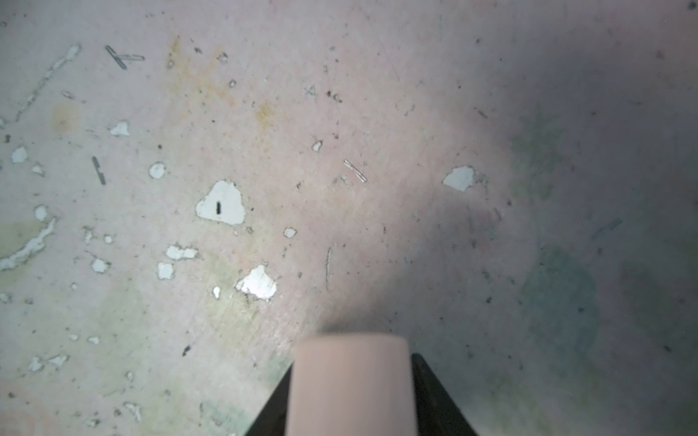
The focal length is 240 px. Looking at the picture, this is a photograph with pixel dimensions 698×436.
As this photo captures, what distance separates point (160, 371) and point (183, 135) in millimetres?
98

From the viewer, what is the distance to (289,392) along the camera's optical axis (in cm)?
7.2

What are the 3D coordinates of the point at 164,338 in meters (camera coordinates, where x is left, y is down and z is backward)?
(0.085, 0.046, -0.109)

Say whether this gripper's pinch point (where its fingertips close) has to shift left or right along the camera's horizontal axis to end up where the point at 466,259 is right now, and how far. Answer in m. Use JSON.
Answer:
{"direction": "right", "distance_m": 0.047}

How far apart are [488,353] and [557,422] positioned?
40mm

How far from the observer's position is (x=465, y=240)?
102 millimetres

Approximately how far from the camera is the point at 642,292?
0.327ft

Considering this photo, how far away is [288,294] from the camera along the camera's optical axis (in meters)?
0.106

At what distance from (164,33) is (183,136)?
0.134 feet

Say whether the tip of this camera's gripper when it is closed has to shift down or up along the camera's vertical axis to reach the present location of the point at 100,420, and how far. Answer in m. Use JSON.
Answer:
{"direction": "down", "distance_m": 0.032}

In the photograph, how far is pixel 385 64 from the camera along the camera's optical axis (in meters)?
0.100

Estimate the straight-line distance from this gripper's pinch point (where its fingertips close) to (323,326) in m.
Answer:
0.020

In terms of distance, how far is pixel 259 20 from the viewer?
0.102 meters

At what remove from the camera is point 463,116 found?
10.0 cm

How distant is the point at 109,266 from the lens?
109mm

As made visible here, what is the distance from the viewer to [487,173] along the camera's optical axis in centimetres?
10.0

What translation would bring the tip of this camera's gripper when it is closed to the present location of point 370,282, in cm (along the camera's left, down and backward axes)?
(-0.8, -2.9, -1.0)

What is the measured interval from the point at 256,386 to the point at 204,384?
0.024 m

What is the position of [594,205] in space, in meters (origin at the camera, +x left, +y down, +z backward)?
(-0.097, -0.009, -0.099)

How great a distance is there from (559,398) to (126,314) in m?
0.191

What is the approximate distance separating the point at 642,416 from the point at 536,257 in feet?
0.253

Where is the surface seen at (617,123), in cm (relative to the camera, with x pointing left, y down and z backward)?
(-10.4, -3.9, -9.8)
